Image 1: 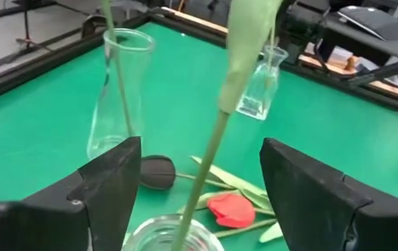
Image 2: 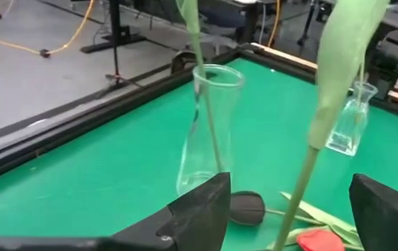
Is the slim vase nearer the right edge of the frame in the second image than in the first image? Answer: yes
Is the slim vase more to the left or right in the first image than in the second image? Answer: left
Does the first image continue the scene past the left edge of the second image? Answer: no
